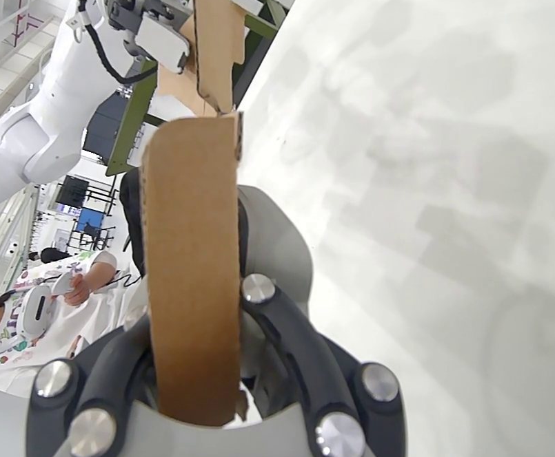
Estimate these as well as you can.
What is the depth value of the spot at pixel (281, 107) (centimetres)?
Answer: 44.1cm
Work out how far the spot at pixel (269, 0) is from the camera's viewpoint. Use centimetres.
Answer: 88.5cm
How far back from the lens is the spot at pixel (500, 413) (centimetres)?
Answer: 17.4cm
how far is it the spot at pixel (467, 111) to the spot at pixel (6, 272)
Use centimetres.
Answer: 610.7cm
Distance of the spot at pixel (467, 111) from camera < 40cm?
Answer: yes
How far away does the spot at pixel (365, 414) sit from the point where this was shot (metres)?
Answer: 0.070m
